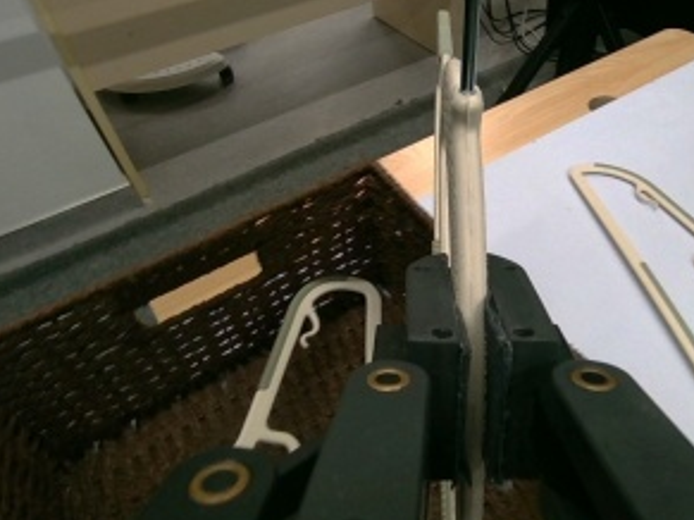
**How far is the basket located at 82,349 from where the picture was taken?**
31.4 centimetres

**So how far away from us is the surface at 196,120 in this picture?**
176.6 centimetres

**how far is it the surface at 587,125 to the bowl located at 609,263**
Bowl not found

